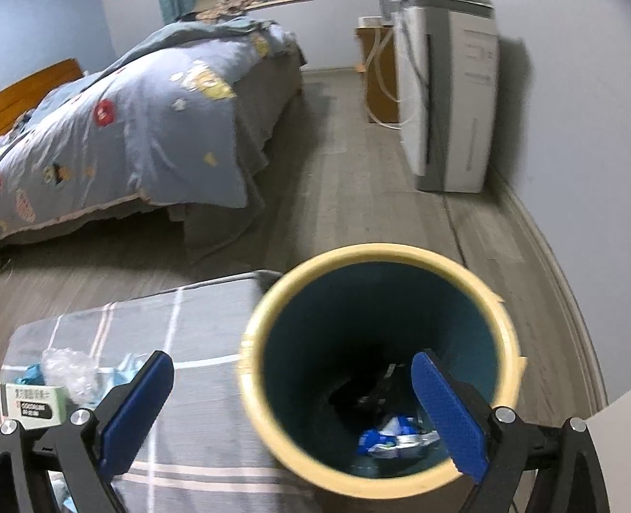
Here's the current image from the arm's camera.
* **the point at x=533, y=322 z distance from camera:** 50.5 centimeters
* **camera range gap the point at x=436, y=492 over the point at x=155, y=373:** 23.6 centimeters
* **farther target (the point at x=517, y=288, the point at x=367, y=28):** the point at x=367, y=28
